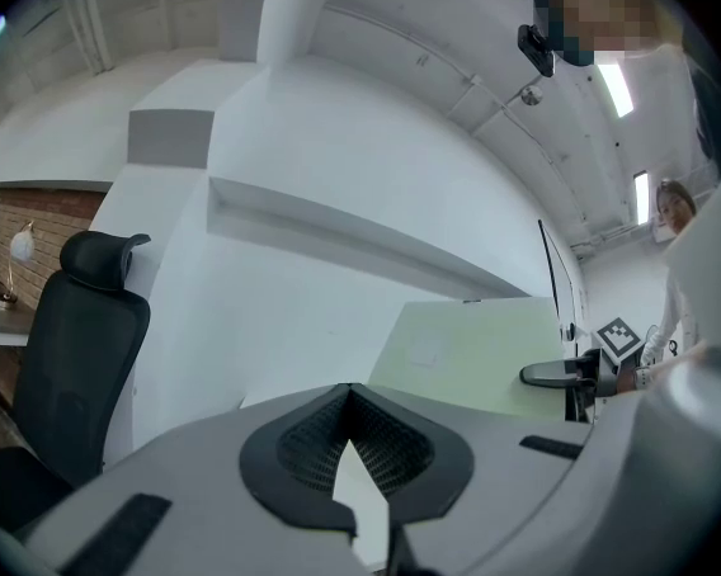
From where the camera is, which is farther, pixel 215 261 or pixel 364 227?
pixel 364 227

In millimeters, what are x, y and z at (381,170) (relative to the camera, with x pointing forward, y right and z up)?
(839, 107, 568)

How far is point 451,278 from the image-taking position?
3.555 feet

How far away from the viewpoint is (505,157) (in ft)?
5.69

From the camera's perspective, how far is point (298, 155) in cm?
67.7

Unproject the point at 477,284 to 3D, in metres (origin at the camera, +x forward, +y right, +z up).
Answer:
(1.183, 0.786, 0.020)

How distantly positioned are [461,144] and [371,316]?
5.745ft

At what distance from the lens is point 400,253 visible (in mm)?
959

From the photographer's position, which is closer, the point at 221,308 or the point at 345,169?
the point at 221,308

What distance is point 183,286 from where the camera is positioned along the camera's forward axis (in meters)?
0.51

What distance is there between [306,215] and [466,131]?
2083mm

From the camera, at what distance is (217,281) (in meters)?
0.60

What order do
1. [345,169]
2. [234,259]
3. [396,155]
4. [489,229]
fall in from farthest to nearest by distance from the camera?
[489,229], [396,155], [345,169], [234,259]

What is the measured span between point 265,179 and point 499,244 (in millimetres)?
1422

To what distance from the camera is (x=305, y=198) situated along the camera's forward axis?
64.6cm

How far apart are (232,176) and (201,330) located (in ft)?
1.87

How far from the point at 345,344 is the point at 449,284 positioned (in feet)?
2.31

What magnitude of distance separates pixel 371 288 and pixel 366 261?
0.13 m

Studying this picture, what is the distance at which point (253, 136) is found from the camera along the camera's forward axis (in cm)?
61.2

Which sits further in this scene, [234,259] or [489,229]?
[489,229]

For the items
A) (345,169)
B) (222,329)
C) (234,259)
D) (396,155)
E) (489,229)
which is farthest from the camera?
(489,229)

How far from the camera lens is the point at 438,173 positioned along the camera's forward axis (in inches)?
41.19

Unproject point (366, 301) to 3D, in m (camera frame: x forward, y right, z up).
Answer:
(0.830, 0.025, -0.058)
